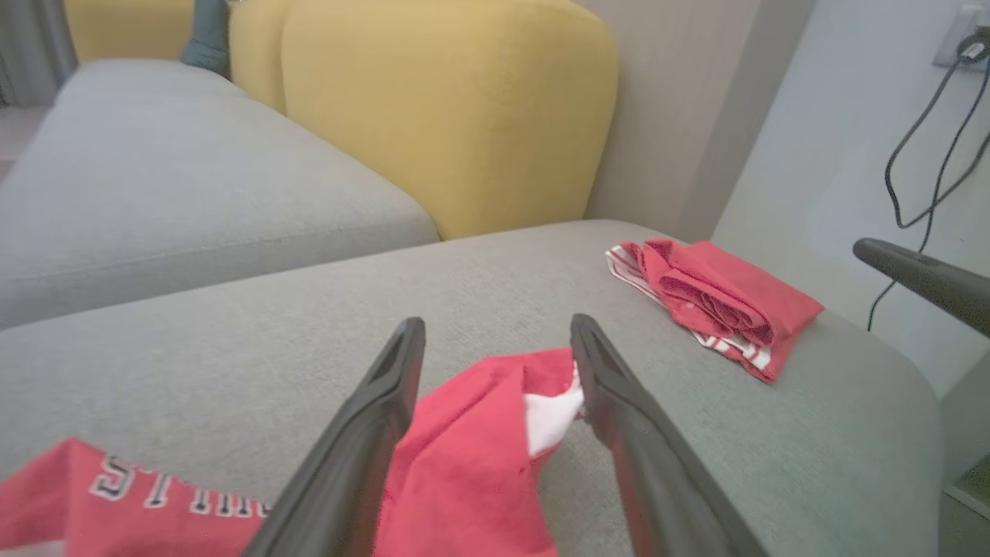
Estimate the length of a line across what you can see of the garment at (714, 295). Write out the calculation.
Physical size ≈ 19.1 cm
Edges: (624, 242), (794, 343)
Apparent size = sqrt((794 - 624)^2 + (343 - 242)^2) = 198 px
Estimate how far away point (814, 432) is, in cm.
27.6
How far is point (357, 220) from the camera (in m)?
0.558
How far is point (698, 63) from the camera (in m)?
0.618
